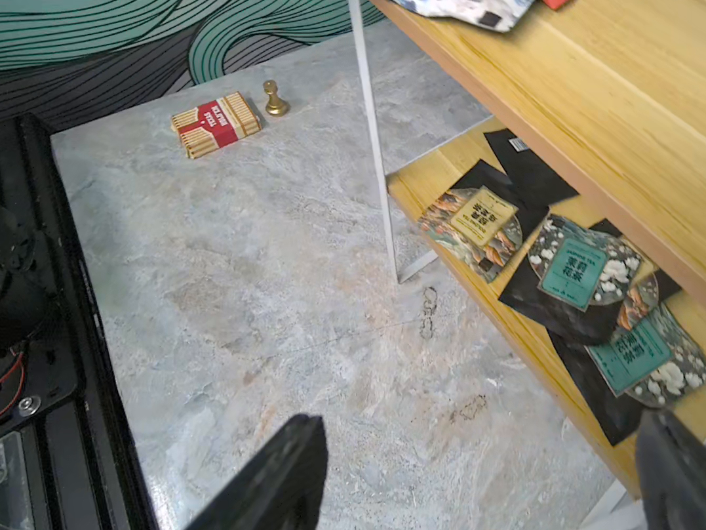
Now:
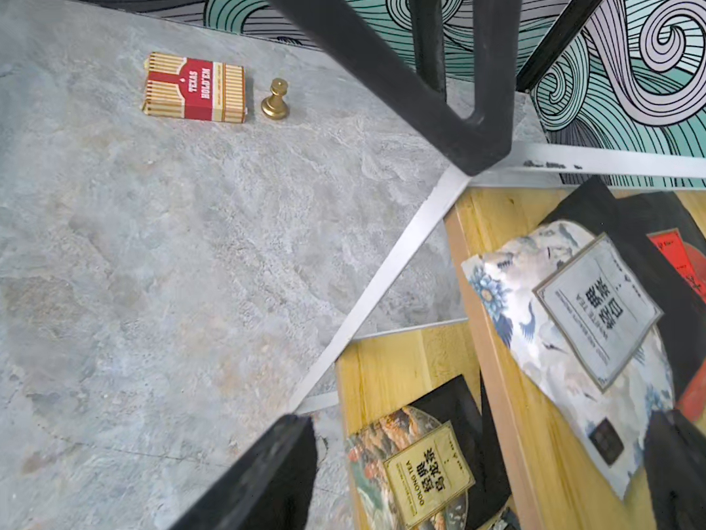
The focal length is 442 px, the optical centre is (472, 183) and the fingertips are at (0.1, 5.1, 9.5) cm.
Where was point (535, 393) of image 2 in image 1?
[443, 24]
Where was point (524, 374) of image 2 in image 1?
[431, 18]
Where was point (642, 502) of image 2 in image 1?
[527, 40]
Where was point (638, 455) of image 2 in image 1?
[514, 19]
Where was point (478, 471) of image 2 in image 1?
[517, 202]
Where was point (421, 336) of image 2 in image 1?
[440, 152]
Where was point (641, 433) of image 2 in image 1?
[513, 10]
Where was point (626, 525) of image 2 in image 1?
[516, 49]
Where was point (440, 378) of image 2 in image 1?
[466, 167]
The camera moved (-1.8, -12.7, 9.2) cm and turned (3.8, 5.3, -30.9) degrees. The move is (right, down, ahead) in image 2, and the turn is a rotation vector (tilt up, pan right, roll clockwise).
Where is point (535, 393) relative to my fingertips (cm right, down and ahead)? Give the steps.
Match in image 1: (443, 24)
Lens distortion: small, but non-square pixels can throw off triangulation
Depth by eye: about 14.3 cm
Right of the camera: about 2.1 cm
Down from the camera: about 6.3 cm
From the fingertips = (right, down, depth) - fingertips = (2.1, 6.3, 14.3) - (0.1, 5.1, 9.5) = (2.0, 1.2, 4.8) cm
Would the fingertips close on that exact spot? no
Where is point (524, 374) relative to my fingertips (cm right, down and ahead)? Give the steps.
Match in image 1: (431, 18)
Lens distortion: small, but non-square pixels can throw off triangulation
Depth by eye: about 14.4 cm
Right of the camera: about 1.7 cm
Down from the camera: about 5.8 cm
From the fingertips = (right, down, depth) - fingertips = (1.7, 5.8, 14.4) - (0.1, 5.1, 9.5) = (1.6, 0.7, 4.9) cm
Would the fingertips close on that exact spot? no
